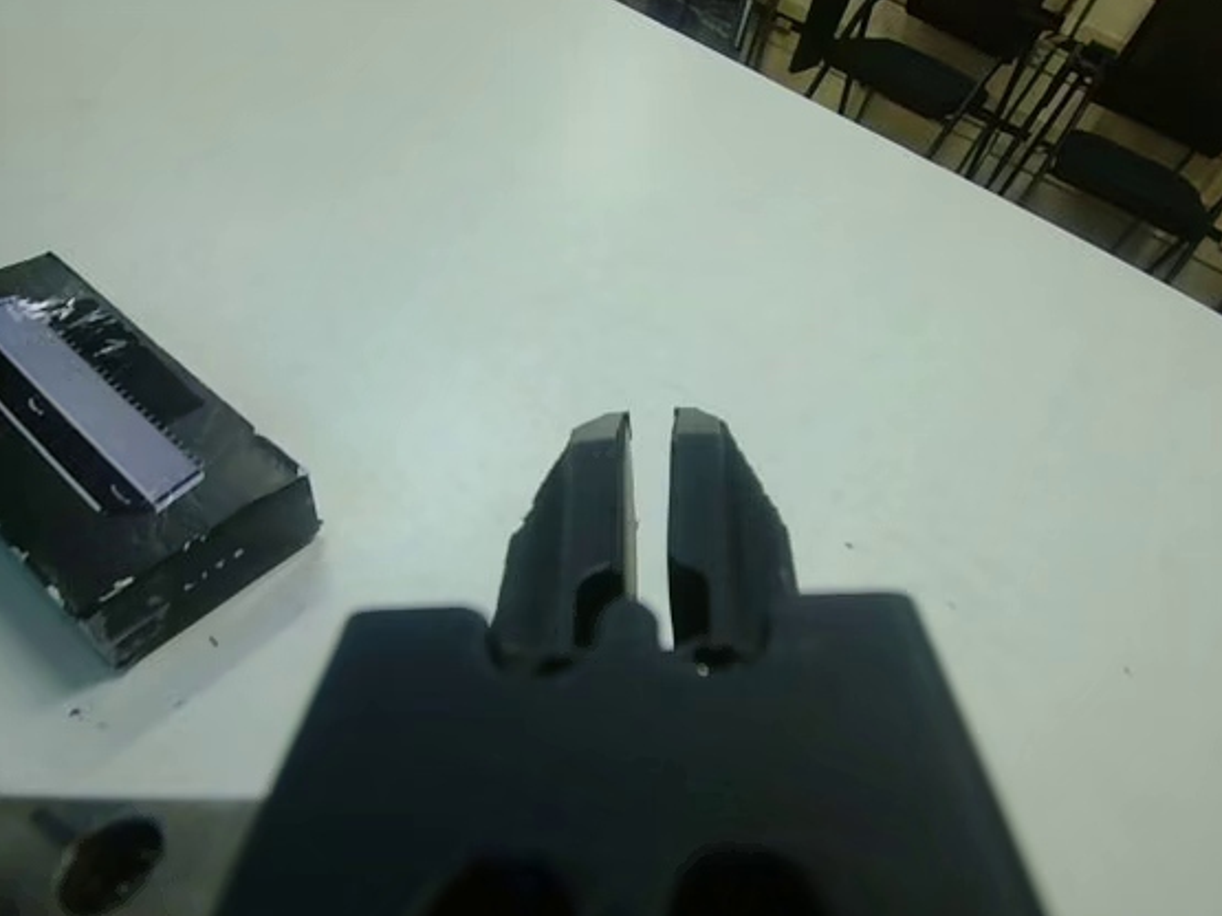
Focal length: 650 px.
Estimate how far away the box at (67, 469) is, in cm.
15.8
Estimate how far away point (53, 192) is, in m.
0.25
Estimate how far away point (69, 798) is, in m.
0.13
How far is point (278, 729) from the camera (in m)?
0.15
